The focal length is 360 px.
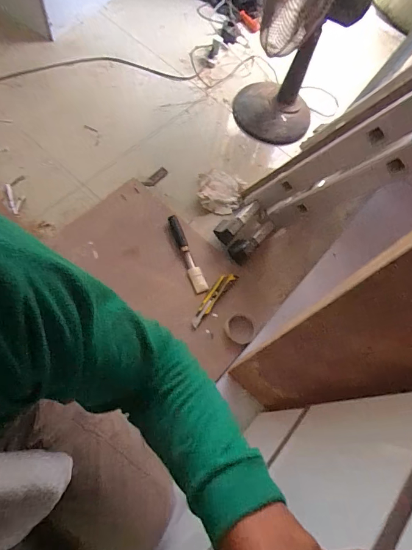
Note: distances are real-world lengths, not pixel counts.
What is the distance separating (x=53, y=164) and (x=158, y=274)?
52.4 cm

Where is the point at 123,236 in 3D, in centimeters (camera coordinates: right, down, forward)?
(-24.1, -11.3, 104.1)

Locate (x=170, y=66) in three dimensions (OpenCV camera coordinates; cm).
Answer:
(-15.4, -89.9, 153.8)

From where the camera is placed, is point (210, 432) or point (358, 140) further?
point (358, 140)

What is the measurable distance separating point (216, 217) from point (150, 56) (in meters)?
0.900

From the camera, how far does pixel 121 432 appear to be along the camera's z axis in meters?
0.602

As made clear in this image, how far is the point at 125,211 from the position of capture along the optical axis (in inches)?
42.48

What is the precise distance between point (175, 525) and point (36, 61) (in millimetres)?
1471

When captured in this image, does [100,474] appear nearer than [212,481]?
No

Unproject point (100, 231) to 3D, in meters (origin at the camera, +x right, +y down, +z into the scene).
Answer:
(-0.305, -0.126, 1.033)

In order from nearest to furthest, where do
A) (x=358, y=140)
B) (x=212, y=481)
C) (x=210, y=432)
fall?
(x=212, y=481) < (x=210, y=432) < (x=358, y=140)

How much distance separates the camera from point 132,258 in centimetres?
102.9

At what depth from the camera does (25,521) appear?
244mm

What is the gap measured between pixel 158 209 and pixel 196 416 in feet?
2.869

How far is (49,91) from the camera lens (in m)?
1.322

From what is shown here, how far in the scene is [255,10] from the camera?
4.893ft

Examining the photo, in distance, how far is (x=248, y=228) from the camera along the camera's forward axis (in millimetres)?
1114

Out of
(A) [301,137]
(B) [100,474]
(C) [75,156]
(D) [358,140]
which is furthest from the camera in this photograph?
(A) [301,137]

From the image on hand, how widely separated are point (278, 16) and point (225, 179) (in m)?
0.485

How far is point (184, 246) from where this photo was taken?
3.421 feet

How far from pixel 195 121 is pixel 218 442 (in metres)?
1.204

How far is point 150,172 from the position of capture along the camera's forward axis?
1.208 m

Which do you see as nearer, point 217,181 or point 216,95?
point 217,181
